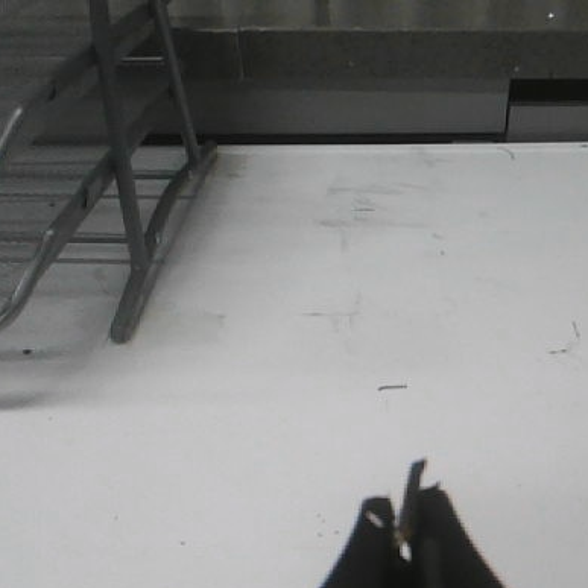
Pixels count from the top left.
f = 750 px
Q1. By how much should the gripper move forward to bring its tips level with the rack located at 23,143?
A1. Roughly 25.7 cm.

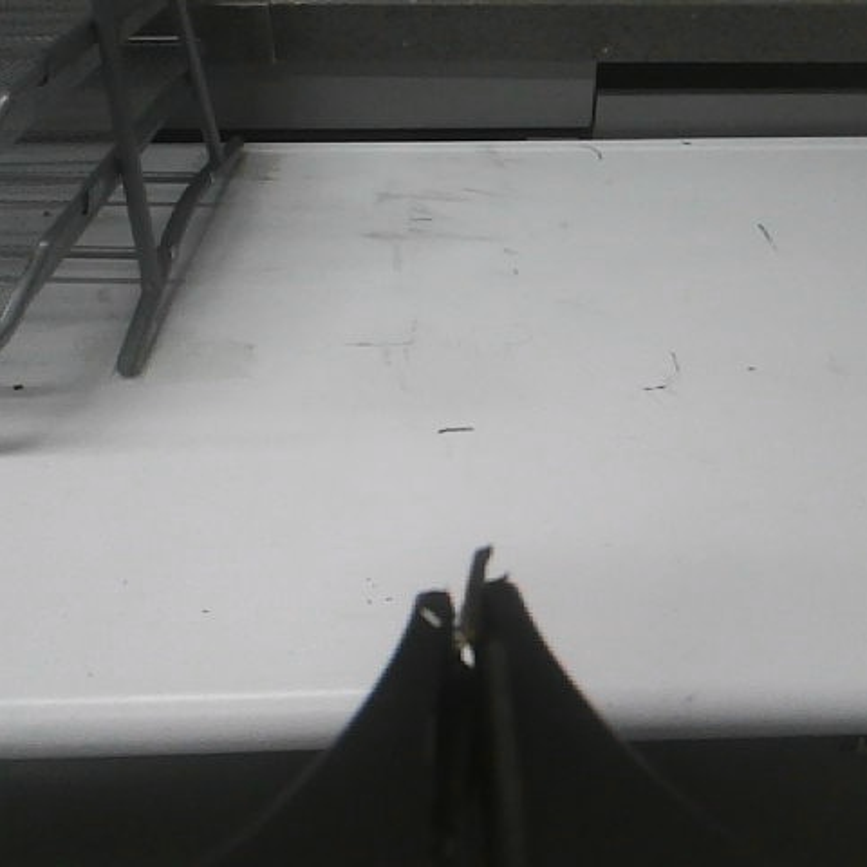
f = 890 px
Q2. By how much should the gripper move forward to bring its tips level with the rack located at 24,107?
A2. Roughly 26.9 cm.

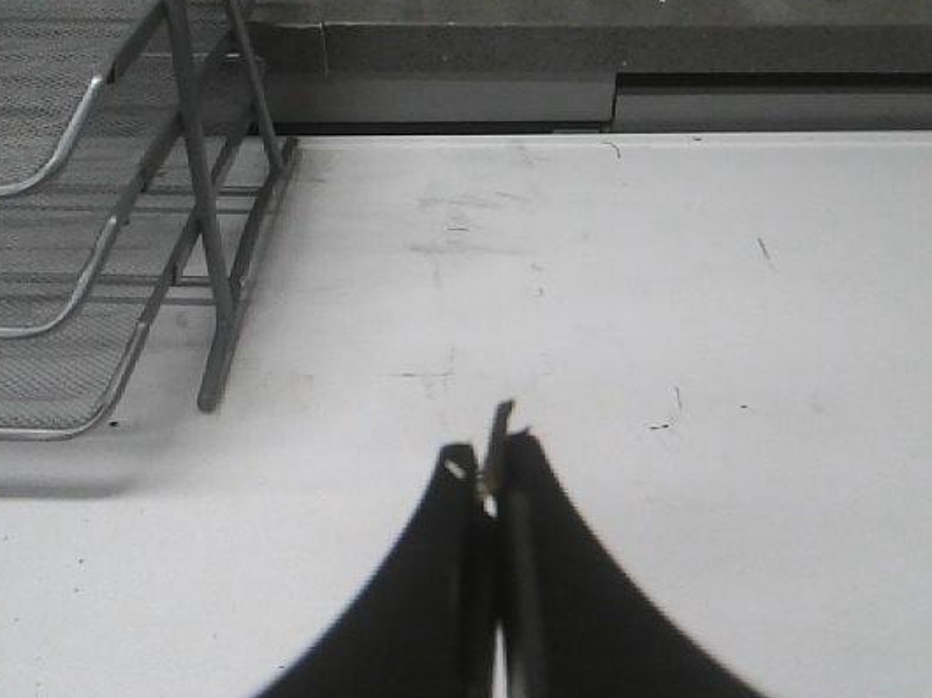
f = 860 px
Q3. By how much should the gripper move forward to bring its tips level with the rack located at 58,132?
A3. Roughly 27.7 cm.

